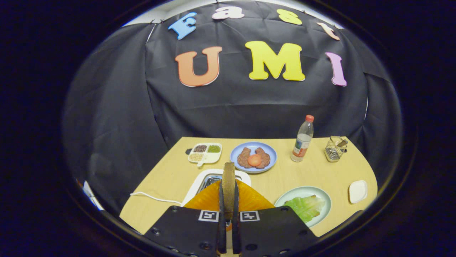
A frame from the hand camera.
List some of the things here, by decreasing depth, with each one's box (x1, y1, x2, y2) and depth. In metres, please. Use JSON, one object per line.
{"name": "blue plate", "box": [230, 142, 277, 173], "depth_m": 0.578}
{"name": "white divided tray", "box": [188, 143, 222, 167], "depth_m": 0.515}
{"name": "yellow letter", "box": [245, 41, 305, 81], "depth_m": 0.497}
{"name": "brown meat patty", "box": [238, 147, 252, 168], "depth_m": 0.492}
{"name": "brown meat patty", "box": [255, 147, 270, 169], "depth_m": 0.481}
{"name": "red tomato slice", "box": [248, 154, 261, 167], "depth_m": 0.464}
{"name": "clear plastic bottle", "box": [291, 115, 314, 162], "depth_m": 0.380}
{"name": "small white dish", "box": [181, 169, 251, 206], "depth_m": 0.227}

